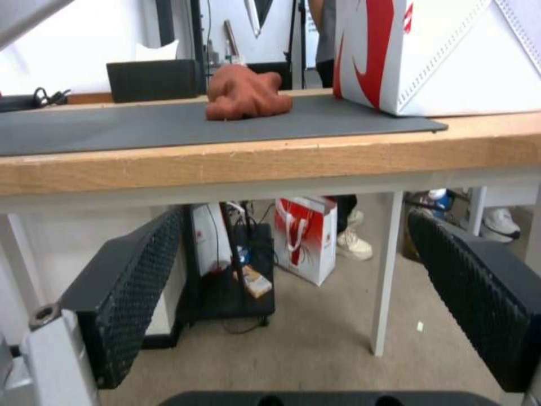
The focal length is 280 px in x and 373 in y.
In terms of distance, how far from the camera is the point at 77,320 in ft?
0.198

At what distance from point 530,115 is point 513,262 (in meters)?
0.387

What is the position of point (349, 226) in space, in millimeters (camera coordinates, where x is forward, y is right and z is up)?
(1846, 546, -117)

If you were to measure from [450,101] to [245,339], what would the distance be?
1.053 metres

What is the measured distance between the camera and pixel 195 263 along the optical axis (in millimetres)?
1239

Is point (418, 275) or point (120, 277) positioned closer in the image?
point (120, 277)

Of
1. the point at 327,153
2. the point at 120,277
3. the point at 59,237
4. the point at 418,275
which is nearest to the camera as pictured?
the point at 120,277

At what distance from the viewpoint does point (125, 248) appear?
8.1cm

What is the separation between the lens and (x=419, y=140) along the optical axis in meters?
0.268

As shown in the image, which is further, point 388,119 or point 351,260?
point 351,260

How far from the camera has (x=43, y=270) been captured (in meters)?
1.077

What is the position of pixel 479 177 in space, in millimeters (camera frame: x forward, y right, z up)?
(292, 226, 20)

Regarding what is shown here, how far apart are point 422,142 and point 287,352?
1005 mm

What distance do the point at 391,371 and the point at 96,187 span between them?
1.111 metres

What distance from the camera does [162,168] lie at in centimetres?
26.5

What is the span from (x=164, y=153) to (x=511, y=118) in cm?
41.6

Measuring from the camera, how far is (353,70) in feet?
1.583

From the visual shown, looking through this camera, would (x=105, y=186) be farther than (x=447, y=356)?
No

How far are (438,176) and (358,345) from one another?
0.984 m

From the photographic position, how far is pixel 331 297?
1363 millimetres

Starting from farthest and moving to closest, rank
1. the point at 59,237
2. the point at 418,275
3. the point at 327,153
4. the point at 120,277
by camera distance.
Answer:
the point at 418,275 > the point at 59,237 > the point at 327,153 > the point at 120,277

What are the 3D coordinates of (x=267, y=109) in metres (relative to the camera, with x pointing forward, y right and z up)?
(0.422, 0.000, 0.108)

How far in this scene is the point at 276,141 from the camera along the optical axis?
285 mm
